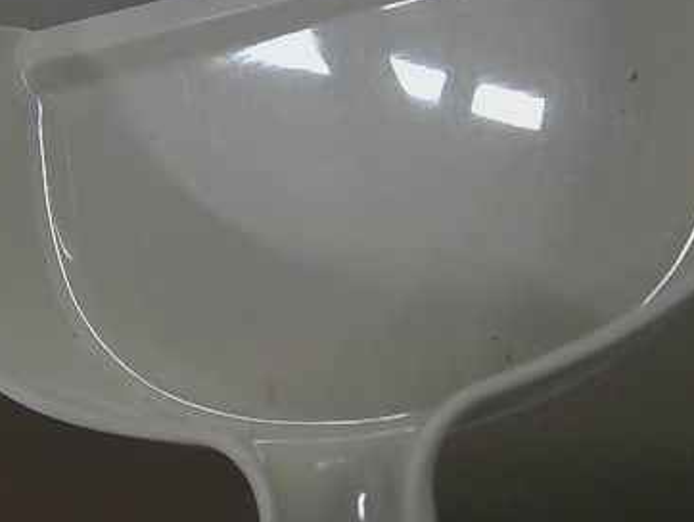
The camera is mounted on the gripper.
**Straight-line distance, point (x=45, y=131) to point (x=181, y=265) (inches)?**
2.7

**Which has the larger distance to the camera, point (x=127, y=482) or point (x=426, y=260)?**
point (x=127, y=482)

**If you stretched a string from point (x=443, y=212) straight to point (x=426, y=260), how long would it be (inches)?**
0.6

**depth of point (x=439, y=231)
(in inches)**
9.3

